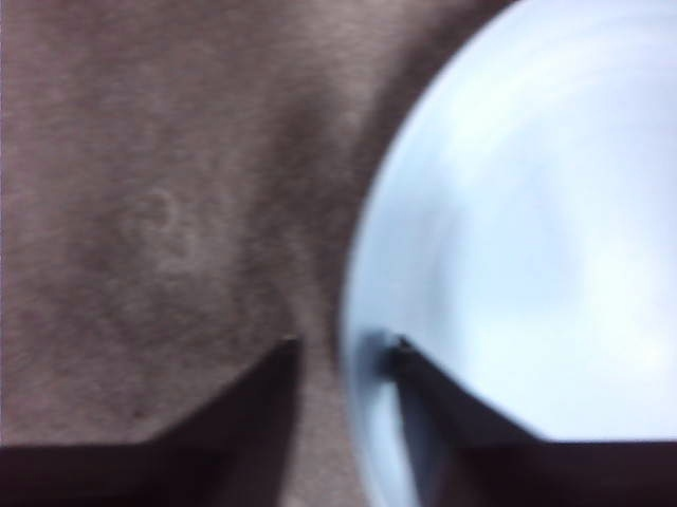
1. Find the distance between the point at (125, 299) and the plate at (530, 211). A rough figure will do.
114 millimetres.
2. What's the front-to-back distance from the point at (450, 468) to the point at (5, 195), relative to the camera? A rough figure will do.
30 millimetres.
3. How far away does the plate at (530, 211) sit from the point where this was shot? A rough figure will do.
137 millimetres.
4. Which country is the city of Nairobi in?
Kenya
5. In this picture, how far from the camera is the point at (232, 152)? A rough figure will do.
132 millimetres.
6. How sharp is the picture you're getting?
Blurry and low in detail
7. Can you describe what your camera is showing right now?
A large, pale, bluish-white round object with a curved rim fills the right side of the view, resting on or above a mottled brown surface. Two dark, blurry gripper fingers reach in from the bottom edge, one of them overlapping the round object.
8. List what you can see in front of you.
A pale round object with a curved rim, a brown mottled surface, and dark gripper fingers.
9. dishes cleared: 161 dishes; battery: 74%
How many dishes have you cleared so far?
161 dishes
